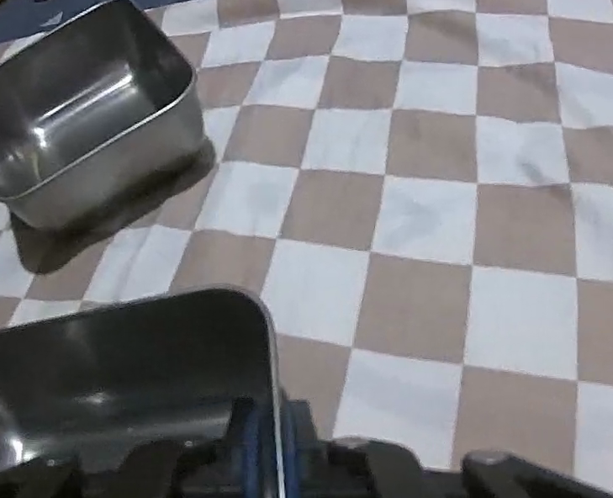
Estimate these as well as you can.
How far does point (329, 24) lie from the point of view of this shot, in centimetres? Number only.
32.3
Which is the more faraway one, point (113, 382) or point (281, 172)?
point (281, 172)
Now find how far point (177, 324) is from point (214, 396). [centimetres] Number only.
2.6
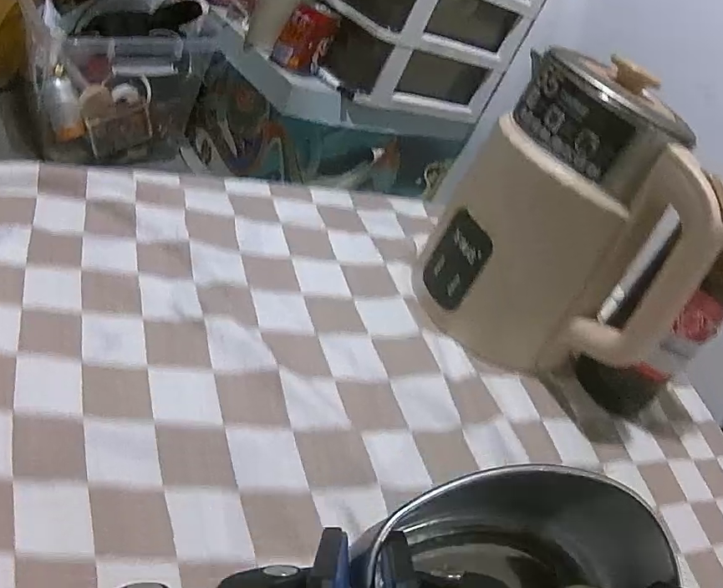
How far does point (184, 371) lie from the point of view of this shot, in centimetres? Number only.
33.2
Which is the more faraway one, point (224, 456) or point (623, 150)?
point (623, 150)
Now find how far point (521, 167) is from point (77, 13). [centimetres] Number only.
73.9
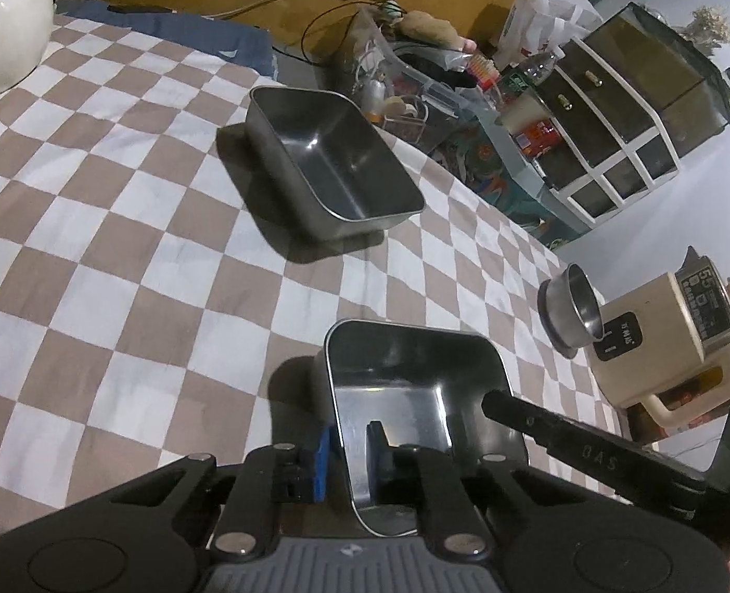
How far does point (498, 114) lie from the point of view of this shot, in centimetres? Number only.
72.8
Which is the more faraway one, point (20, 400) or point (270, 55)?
point (270, 55)
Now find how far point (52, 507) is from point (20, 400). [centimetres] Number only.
4.9
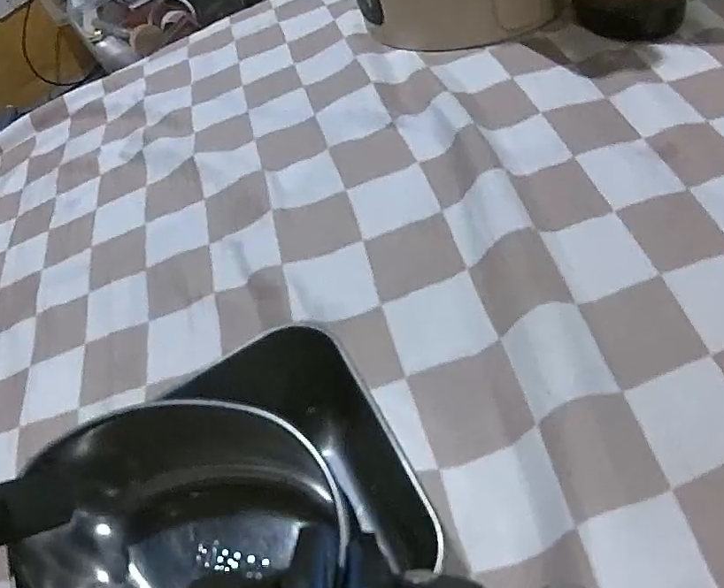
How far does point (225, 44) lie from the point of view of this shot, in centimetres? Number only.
48.5
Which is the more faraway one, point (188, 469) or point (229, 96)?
point (229, 96)
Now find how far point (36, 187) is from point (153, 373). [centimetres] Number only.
24.7
